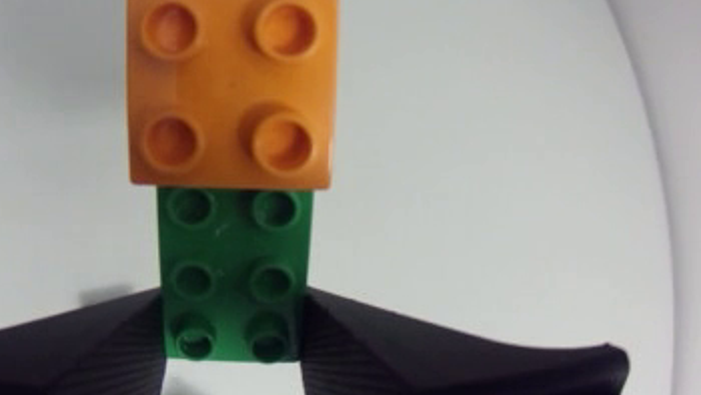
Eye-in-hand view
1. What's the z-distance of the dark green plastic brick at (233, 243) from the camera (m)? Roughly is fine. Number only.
0.09
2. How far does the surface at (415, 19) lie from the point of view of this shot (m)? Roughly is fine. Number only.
0.36
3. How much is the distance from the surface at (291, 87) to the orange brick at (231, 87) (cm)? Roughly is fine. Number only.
1
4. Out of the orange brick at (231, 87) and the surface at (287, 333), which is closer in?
orange brick at (231, 87)
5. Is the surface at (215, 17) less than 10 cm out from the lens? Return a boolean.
true
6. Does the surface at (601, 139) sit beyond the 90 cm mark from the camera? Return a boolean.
false
